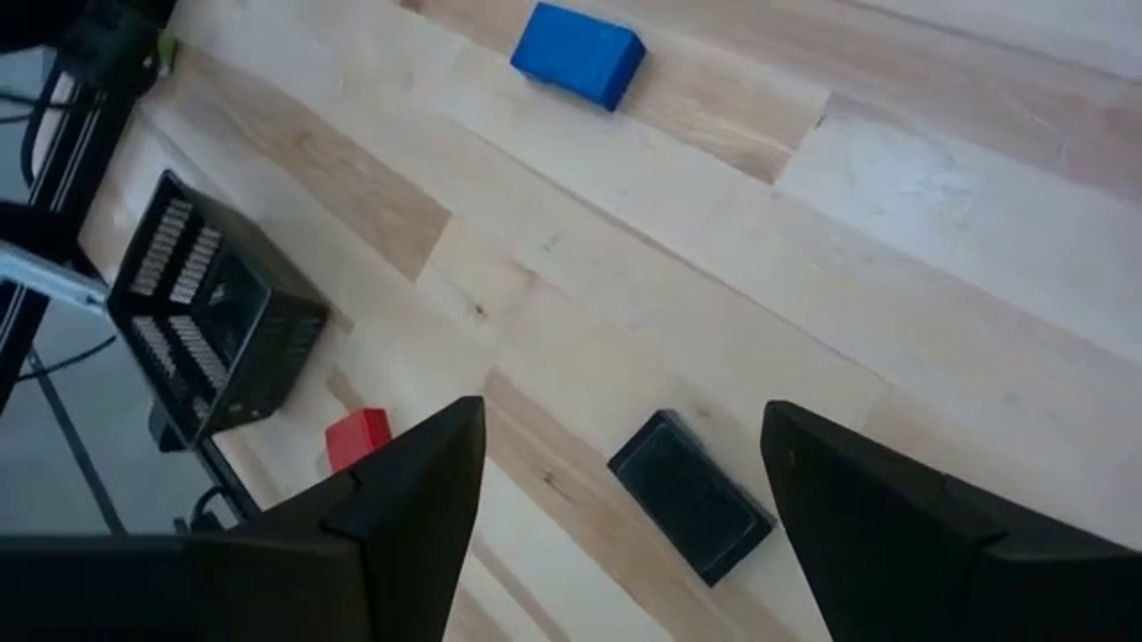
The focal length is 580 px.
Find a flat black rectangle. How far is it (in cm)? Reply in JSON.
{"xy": [691, 494], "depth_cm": 22.6}
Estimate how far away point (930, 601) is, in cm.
6.4
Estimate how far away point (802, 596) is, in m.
0.217
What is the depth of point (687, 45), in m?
0.267
